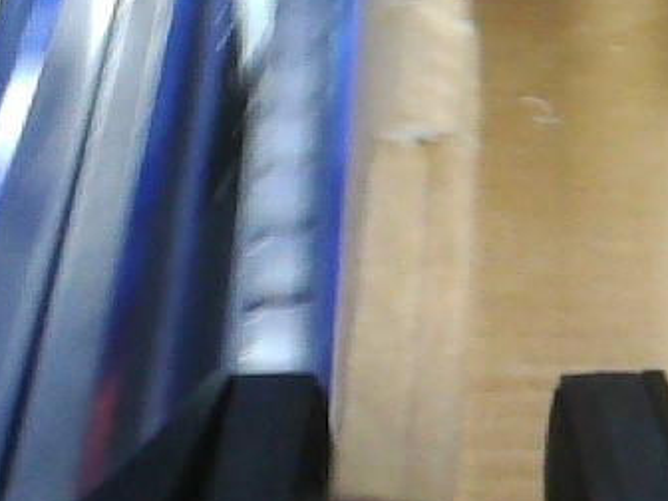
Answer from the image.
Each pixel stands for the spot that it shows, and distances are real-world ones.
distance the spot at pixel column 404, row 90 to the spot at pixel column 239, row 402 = 4 cm.
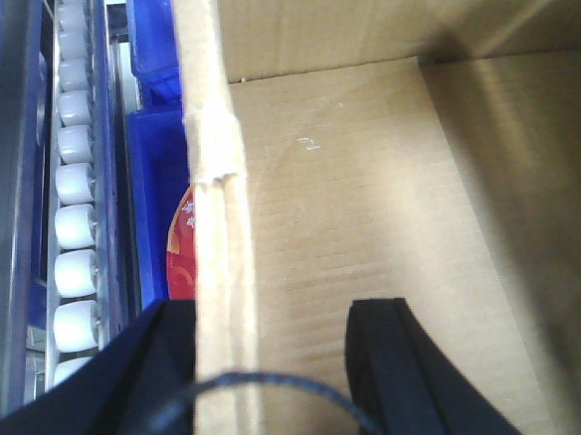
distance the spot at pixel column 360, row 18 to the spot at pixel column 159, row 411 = 27 cm.
